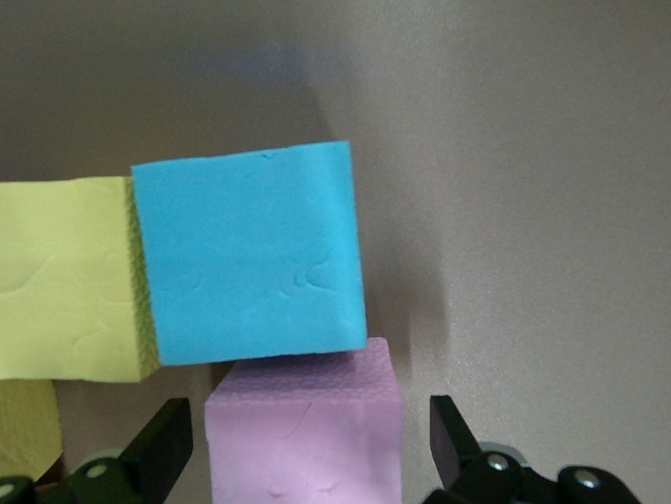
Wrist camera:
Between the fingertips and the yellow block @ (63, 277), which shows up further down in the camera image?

the fingertips

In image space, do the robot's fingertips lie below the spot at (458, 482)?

no

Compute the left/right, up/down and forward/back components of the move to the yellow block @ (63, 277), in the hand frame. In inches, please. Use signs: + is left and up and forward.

(2.6, 2.3, -1.8)

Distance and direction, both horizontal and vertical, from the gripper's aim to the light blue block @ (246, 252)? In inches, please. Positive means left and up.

(0.6, 2.6)

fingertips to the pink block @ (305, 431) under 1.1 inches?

no

